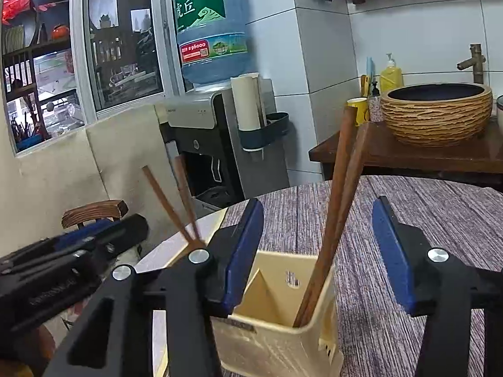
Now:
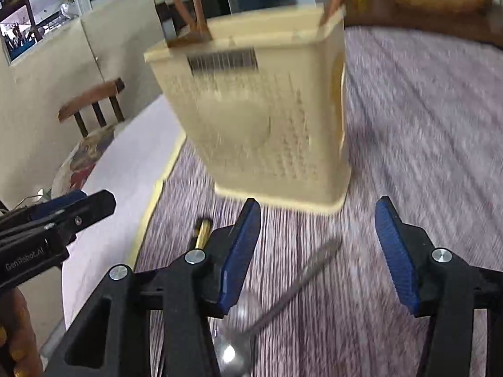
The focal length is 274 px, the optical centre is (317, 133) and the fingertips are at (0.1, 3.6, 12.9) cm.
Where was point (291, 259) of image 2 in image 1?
out of view
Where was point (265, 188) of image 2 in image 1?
[266, 373]
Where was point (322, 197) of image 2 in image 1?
out of view
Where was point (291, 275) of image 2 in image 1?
out of view
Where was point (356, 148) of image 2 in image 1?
[349, 335]
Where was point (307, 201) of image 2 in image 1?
out of view
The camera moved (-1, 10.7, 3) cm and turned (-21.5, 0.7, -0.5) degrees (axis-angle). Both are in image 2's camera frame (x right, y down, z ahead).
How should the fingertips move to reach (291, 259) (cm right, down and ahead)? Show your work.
Match in image 1: out of view, so can't triangulate
Depth ~ 19.5 cm
Right of the camera ~ -2.0 cm
Down from the camera ~ 9.8 cm
Offset = (right, down, depth) - fingertips = (-2.0, 9.8, 19.5) - (0.1, 3.6, 12.9) = (-2.1, 6.2, 6.6) cm
Between the fingers? no
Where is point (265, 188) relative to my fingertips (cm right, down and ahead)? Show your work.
Match in image 1: (266, 373)
Lens distortion: too large to triangulate
Depth ~ 22.9 cm
Right of the camera = (x - centre x) * depth / focal length = (265 - 317) * 22.9 / 274 = -4.3 cm
Down from the camera = (y - centre y) * depth / focal length = (188 - 133) * 22.9 / 274 = 4.6 cm
Offset = (right, down, depth) - fingertips = (-4.3, 4.6, 22.9) - (0.1, 3.6, 12.9) = (-4.4, 1.0, 10.0) cm
Between the fingers? no
